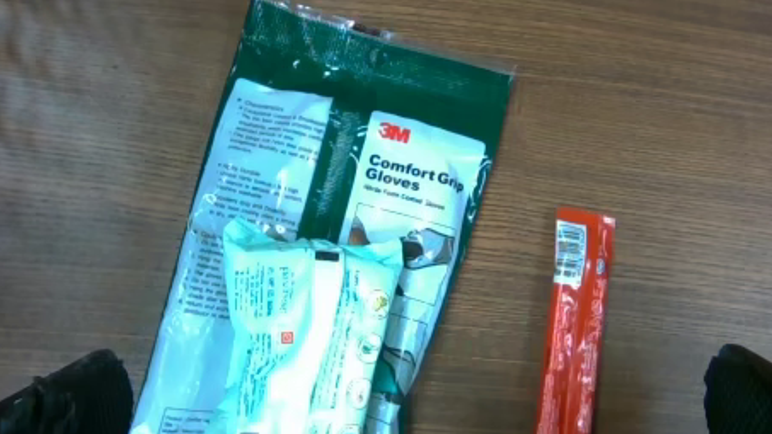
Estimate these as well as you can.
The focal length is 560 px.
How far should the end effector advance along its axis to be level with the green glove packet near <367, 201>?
~16.8 cm
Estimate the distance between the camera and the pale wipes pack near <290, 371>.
~23.5 cm
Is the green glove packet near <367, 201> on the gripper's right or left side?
left
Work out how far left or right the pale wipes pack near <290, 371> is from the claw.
left: 5.4 cm
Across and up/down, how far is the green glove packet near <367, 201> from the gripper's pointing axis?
left: 2.5 cm / down: 5.3 cm
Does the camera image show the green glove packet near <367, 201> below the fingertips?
no
